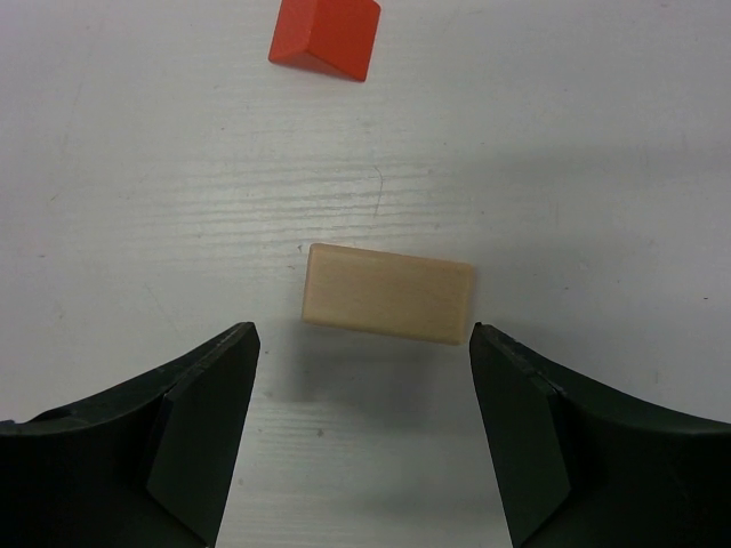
gripper proximity winner the pale tan oblong block near (x=361, y=290) vs the red block near (x=326, y=37) = the pale tan oblong block
